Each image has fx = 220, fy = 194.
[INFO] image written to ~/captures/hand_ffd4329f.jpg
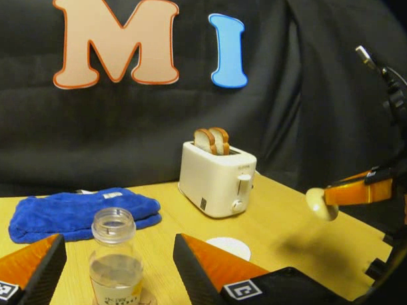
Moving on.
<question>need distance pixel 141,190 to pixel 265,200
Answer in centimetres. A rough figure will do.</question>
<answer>37 cm</answer>
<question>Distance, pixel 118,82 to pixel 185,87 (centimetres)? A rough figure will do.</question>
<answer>19 cm</answer>
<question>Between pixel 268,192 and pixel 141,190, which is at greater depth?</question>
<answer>pixel 268,192</answer>
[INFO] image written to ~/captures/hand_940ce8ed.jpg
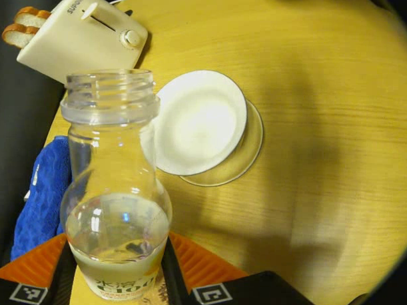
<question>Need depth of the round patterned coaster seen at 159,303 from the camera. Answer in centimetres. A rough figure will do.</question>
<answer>15 cm</answer>
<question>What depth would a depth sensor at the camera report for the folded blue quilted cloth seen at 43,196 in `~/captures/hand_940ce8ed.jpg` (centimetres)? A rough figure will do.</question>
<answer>23 cm</answer>
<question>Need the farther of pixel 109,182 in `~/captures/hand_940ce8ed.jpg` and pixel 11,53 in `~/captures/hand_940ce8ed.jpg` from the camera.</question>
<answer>pixel 11,53 in `~/captures/hand_940ce8ed.jpg`</answer>
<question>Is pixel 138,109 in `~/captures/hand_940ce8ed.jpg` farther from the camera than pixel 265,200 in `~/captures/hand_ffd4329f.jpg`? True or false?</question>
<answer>false</answer>
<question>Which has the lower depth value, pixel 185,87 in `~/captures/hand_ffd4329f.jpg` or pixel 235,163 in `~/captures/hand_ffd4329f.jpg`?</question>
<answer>pixel 235,163 in `~/captures/hand_ffd4329f.jpg`</answer>
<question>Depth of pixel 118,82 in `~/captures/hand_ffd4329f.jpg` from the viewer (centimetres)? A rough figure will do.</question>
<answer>45 cm</answer>
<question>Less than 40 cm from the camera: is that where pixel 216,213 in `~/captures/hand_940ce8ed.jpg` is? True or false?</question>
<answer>true</answer>
